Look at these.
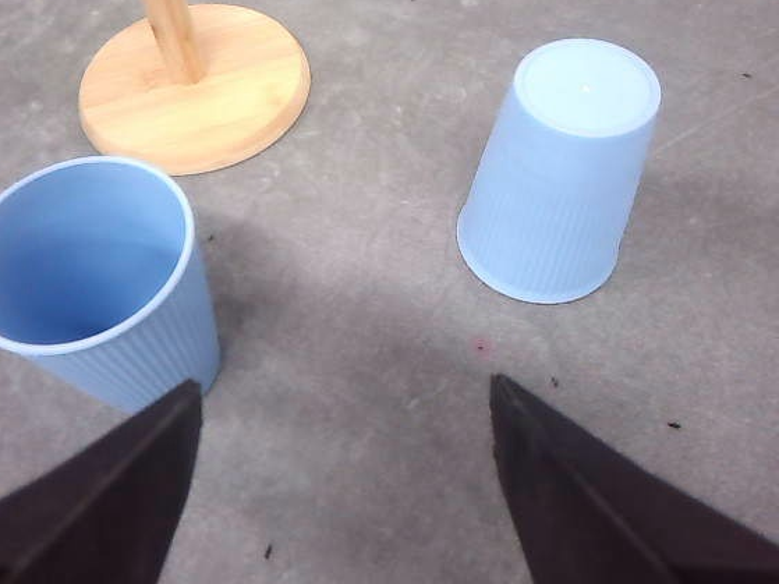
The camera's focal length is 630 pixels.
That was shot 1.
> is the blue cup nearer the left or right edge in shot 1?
right
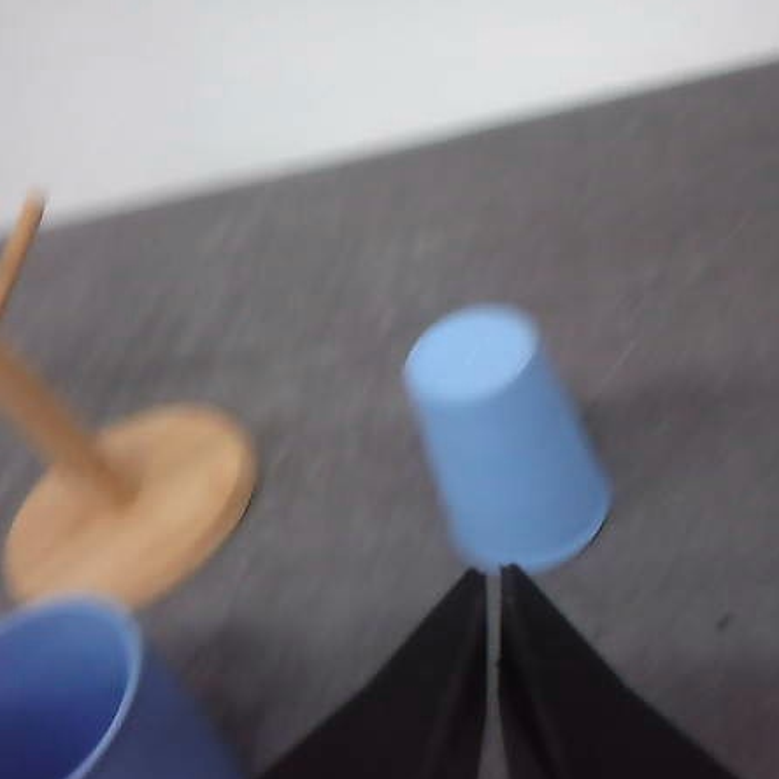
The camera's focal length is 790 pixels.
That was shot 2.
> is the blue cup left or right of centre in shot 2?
right
